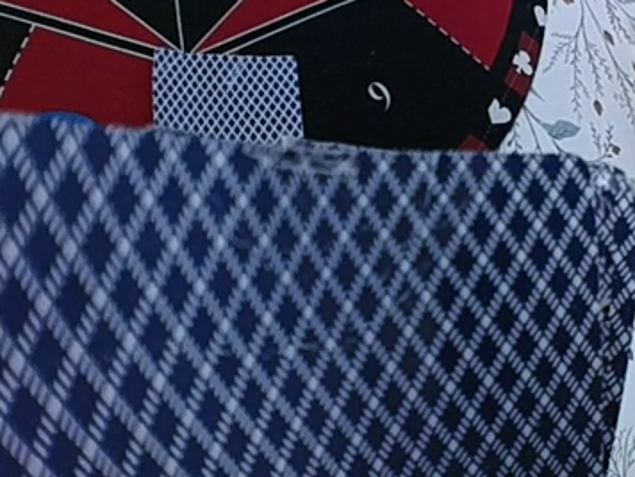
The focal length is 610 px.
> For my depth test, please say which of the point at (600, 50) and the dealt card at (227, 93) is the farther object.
point at (600, 50)
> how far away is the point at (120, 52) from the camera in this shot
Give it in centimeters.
23
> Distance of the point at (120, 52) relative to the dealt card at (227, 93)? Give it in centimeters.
5
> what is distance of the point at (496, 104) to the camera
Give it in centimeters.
29
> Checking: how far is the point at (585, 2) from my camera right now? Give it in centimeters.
35
